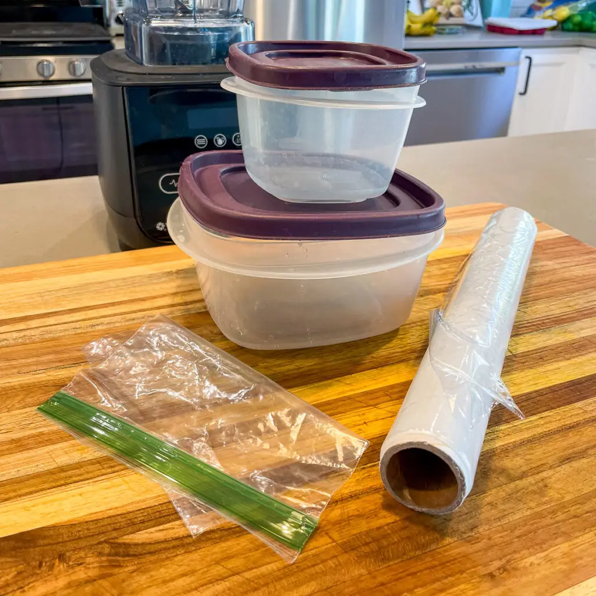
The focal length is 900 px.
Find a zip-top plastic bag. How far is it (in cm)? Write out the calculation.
Location: (212, 433)
Endpoints: (81, 371), (333, 490)
Apparent span = sqrt((333 - 81)^2 + (490 - 371)^2) = 279 px
True span: about 15.8 cm
Depth = focal length * true span / apparent span = 900 * 15.8 / 279 = 51.0 cm
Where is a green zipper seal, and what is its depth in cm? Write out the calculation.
Location: (183, 472)
Endpoints: (47, 400), (309, 536)
Apparent span = sqrt((309 - 47)^2 + (536 - 400)^2) = 295 px
True span: about 15.8 cm
Depth = focal length * true span / apparent span = 900 * 15.8 / 295 = 48.2 cm
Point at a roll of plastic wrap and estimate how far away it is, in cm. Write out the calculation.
Location: (461, 373)
Endpoints: (414, 507), (516, 209)
Apparent span = sqrt((516 - 414)^2 + (507 - 209)^2) = 315 px
True span: about 17.6 cm
Depth = focal length * true span / apparent span = 900 * 17.6 / 315 = 50.3 cm
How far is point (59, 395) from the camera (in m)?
0.533
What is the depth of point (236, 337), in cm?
58.9
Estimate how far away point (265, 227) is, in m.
0.527
